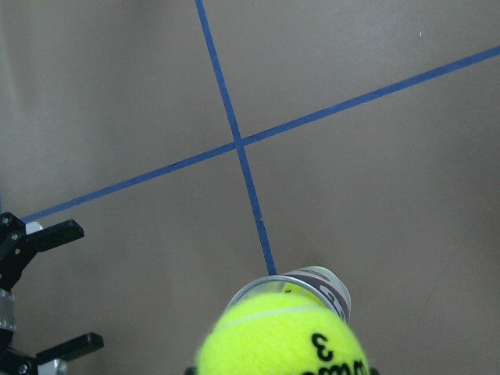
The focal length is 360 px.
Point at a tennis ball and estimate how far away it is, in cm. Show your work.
Position in the image: (273, 333)
Edge pixels: (211, 333), (352, 333)
Apparent span = 352 - 211 = 141 px
True span ≈ 5.0 cm
Depth = focal length × true span / apparent span = 360 × 5.0 / 141 = 12.8 cm
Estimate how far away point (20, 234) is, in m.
0.317
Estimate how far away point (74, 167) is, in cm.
53.7
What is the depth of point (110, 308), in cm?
48.2
